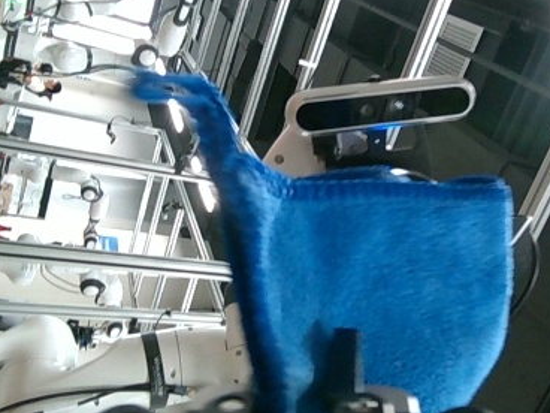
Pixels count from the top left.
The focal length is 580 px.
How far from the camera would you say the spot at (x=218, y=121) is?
About 13.2 cm
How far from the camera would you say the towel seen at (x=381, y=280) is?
About 15.7 cm
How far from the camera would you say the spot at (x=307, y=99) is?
About 30.1 cm
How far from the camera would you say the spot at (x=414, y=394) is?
About 15.8 cm
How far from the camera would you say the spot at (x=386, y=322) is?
About 15.7 cm
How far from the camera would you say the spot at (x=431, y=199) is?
About 16.1 cm
